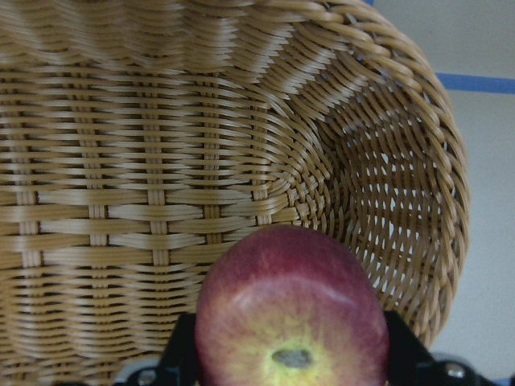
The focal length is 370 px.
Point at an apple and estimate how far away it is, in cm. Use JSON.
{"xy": [290, 315], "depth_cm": 11.7}
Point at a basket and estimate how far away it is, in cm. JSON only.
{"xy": [170, 128], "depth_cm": 20.1}
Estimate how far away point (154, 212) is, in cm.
20.4
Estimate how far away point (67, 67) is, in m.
0.182
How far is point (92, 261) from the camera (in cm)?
20.1
